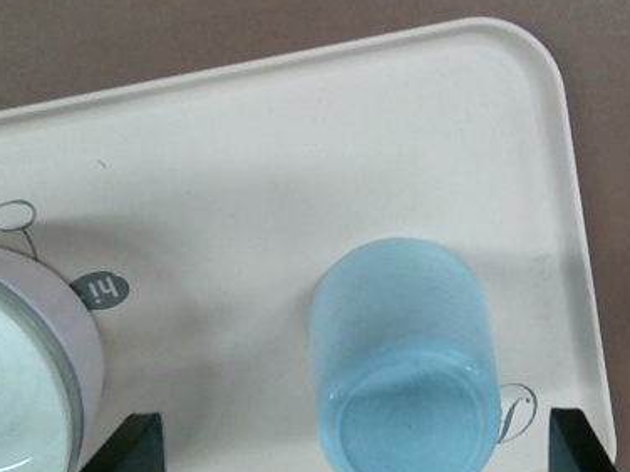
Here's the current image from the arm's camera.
<question>Relative to the light blue cup, is the gripper positioned on the left or the right in this image? Answer in JSON.</question>
<answer>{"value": "left"}</answer>
<question>Using the light blue cup as the origin, is the tray at pixel (196, 200) up or down along the image's vertical axis? Answer in JSON.</question>
<answer>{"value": "up"}</answer>
<question>If the robot's other arm moved the tray at pixel (196, 200) into line with this gripper, toward which side of the image would it move it? Answer in JSON.</question>
<answer>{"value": "right"}</answer>
